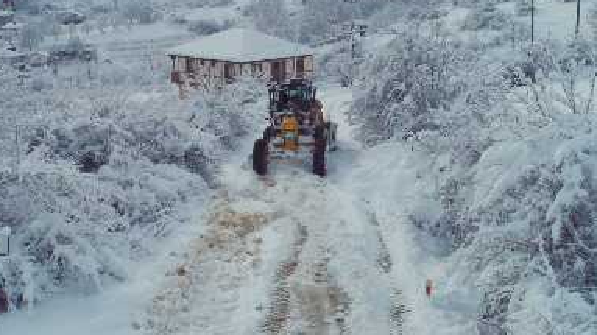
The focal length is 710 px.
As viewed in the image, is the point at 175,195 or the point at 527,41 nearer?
the point at 175,195

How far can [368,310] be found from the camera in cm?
1165

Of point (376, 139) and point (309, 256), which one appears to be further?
point (376, 139)

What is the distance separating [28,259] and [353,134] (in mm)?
15167

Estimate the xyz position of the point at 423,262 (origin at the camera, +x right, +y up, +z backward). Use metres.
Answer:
(2.36, -1.79, -13.56)

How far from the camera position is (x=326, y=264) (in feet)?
44.4

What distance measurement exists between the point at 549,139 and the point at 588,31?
28749 mm

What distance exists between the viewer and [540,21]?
133 ft

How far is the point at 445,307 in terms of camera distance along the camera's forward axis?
11.6 m

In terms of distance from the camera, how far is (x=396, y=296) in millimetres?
12218

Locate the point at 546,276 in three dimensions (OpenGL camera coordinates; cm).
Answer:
(322, -141, -930)

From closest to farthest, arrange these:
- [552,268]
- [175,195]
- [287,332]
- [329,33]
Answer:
[552,268], [287,332], [175,195], [329,33]

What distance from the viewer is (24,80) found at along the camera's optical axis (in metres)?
14.7

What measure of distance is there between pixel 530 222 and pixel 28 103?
32.3ft

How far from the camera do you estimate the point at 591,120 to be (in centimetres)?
972

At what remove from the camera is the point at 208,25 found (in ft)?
203

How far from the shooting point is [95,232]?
1221cm

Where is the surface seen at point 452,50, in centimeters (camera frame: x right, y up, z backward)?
(483, 366, -2213)

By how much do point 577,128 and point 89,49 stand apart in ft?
158

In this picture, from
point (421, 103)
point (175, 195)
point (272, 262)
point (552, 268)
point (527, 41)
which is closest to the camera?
point (552, 268)

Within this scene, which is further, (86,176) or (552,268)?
(86,176)

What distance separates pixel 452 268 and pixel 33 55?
4043 cm

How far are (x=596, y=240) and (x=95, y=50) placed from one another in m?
48.8
